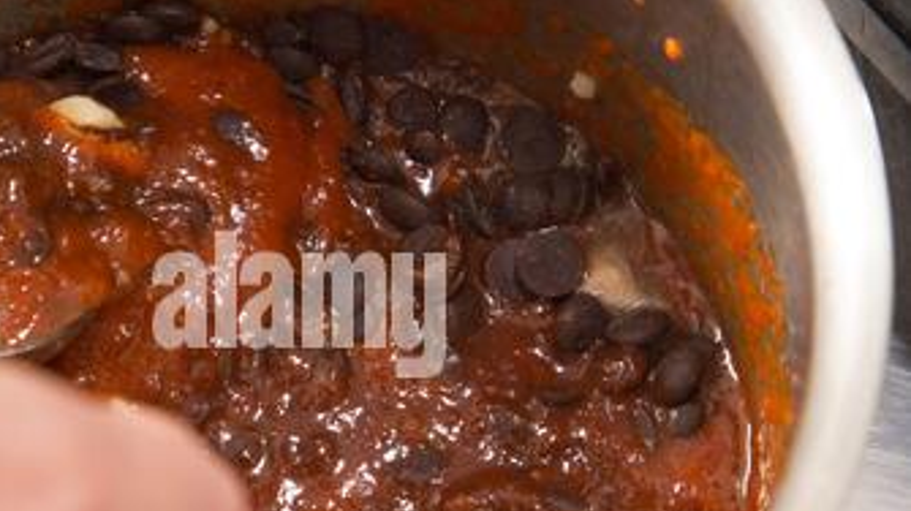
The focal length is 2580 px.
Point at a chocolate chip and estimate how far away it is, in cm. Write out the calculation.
Position in the image: (550, 265)
Opposite edges: (523, 240), (577, 286)
Apparent span = √((577 − 523)² + (286 − 240)²) = 71 px
Physical span ≈ 1.0 cm
Distance from the camera = focal length × physical span / apparent span = 2580 × 1.0 / 71 = 36.3 cm
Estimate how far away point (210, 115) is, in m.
0.368
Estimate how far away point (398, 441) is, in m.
0.353
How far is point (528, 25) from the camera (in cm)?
36.8
